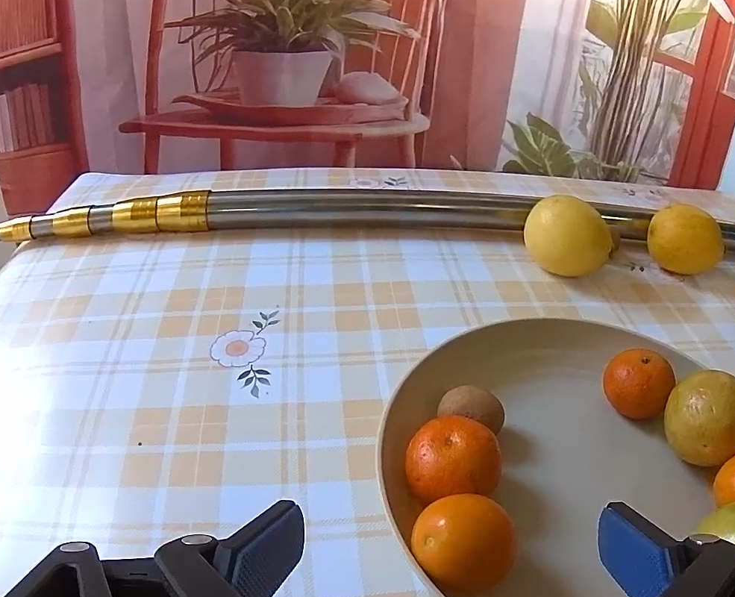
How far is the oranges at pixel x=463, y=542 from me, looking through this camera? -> 16.6cm from the camera.
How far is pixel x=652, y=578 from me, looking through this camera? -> 9.2cm from the camera.
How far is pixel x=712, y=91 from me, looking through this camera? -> 72.2cm from the camera.
